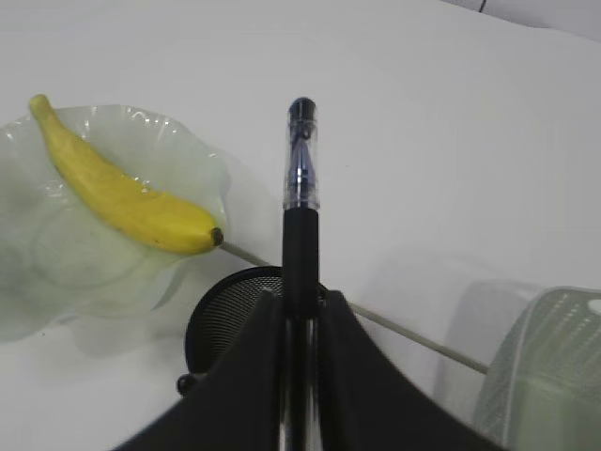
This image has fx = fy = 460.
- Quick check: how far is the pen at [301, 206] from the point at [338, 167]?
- 35.9 centimetres
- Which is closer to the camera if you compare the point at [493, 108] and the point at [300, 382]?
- the point at [300, 382]
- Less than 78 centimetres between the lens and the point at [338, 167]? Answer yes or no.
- yes
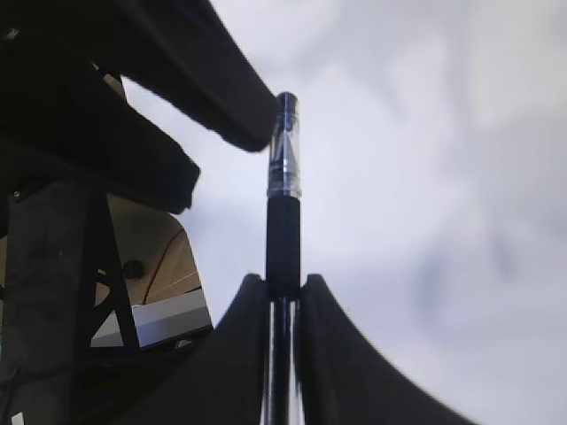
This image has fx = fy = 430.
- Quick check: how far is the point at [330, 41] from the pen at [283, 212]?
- 30.4 centimetres
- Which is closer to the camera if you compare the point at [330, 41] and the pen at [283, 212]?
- the pen at [283, 212]
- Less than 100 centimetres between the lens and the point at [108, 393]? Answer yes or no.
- yes
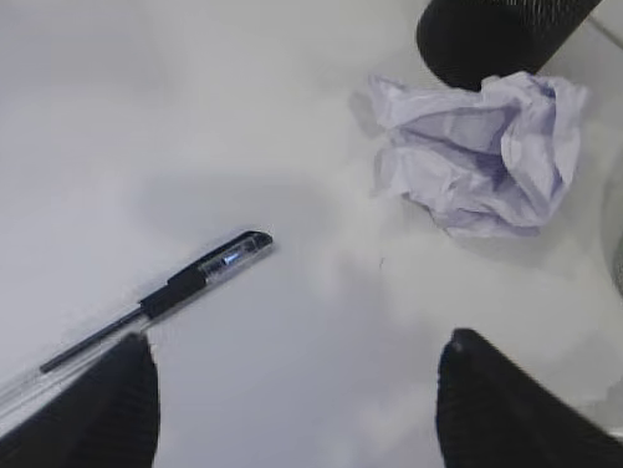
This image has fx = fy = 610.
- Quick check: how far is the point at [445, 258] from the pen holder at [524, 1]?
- 13.5 centimetres
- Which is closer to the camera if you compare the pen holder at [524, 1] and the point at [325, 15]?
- the pen holder at [524, 1]
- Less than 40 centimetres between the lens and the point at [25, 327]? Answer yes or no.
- yes
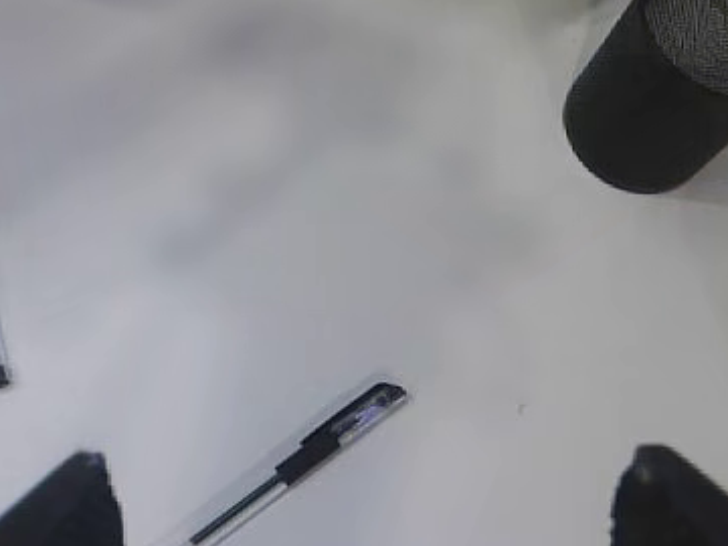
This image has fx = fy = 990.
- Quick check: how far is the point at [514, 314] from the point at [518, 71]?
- 13.6 centimetres
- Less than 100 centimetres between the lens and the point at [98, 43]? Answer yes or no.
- yes
